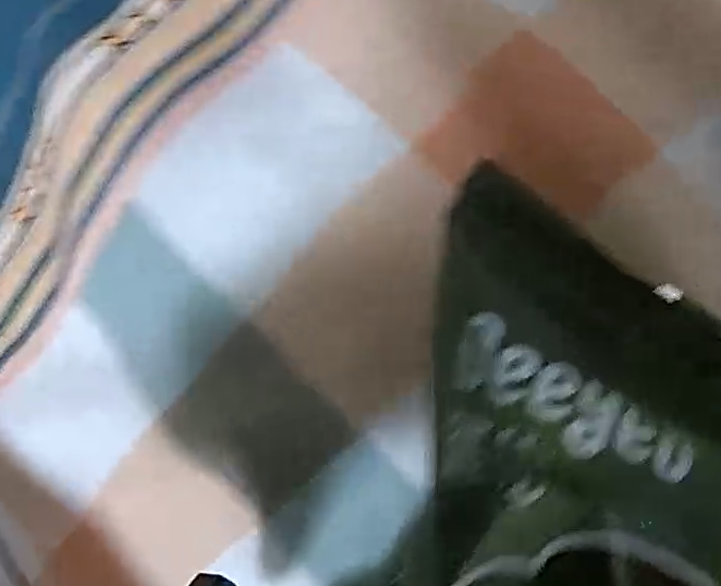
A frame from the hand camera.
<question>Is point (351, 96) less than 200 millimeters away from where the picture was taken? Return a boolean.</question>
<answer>True</answer>
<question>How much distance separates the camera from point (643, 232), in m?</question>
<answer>0.09</answer>
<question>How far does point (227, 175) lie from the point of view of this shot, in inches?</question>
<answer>5</answer>
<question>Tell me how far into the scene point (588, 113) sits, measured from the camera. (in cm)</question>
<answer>9</answer>
